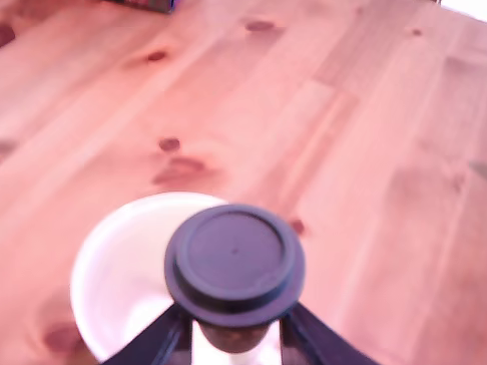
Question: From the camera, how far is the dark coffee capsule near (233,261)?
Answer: 101 mm

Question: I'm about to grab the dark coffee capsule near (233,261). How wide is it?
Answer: 33 mm

